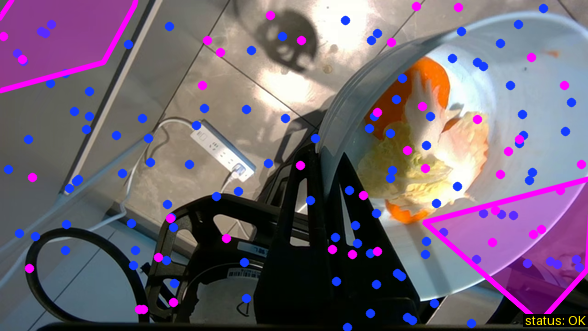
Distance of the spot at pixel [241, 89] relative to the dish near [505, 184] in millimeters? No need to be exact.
It comes to 713 millimetres.
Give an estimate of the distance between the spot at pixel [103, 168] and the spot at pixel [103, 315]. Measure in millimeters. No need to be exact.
Roughly 432 millimetres.
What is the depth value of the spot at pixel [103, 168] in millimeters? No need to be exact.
About 587 millimetres.
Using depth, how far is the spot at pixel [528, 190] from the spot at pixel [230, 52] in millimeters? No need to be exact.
That's roughly 733 millimetres.
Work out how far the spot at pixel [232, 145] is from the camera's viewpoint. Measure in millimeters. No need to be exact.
I'd estimate 883 millimetres.
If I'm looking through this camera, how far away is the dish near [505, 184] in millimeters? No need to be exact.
The dish near [505, 184] sits about 199 millimetres away.
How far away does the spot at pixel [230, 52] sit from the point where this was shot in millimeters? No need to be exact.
Depth: 769 millimetres.
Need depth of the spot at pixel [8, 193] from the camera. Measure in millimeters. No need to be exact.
That's 323 millimetres.
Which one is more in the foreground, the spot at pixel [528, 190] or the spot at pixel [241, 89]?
The spot at pixel [528, 190] is nearer the lens.
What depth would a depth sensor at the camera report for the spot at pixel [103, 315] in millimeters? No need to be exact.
755 millimetres.
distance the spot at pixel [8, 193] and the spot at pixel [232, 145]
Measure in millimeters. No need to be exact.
About 582 millimetres apart.
